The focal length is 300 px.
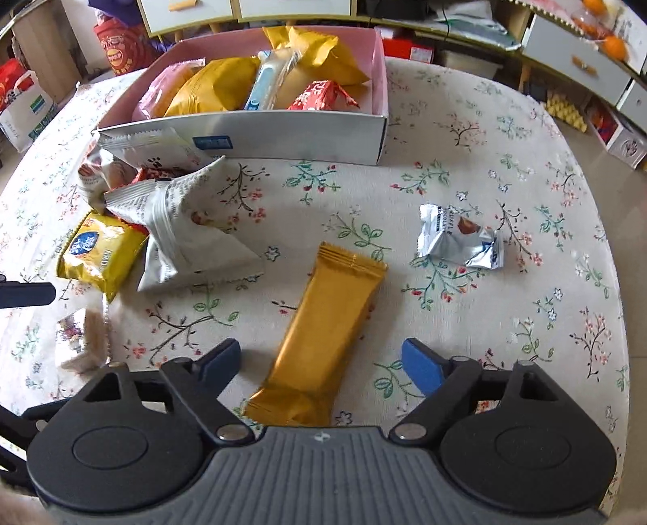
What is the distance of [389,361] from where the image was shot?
15.5cm

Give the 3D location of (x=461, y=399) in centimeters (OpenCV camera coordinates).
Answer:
(3.6, 3.2, 6.6)

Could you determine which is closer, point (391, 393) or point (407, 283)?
point (391, 393)

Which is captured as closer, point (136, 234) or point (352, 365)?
point (352, 365)

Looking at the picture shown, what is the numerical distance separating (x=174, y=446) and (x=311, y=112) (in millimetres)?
190

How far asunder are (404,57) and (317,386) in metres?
1.051

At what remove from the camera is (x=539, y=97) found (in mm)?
629

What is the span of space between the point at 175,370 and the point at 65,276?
180mm

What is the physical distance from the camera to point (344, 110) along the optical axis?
228mm

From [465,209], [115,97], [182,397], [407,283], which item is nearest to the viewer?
[182,397]

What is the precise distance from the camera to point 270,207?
0.199 metres

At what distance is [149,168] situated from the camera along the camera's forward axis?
17.0 cm

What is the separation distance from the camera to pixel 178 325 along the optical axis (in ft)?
0.537

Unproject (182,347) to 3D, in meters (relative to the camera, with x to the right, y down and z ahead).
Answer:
(-0.080, 0.042, 0.158)

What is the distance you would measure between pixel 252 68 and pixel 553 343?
33.7cm

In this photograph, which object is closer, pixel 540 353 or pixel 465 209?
pixel 540 353

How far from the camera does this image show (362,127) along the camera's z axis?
182 mm

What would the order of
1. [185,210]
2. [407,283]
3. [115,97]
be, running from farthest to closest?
[115,97] → [407,283] → [185,210]

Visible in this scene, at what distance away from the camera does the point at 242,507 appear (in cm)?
3.5

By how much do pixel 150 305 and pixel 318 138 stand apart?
0.159 meters

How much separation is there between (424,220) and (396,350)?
0.086m

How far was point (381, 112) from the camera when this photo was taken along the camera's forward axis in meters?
0.183

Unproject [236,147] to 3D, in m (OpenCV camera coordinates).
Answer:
(-0.064, -0.097, 0.208)
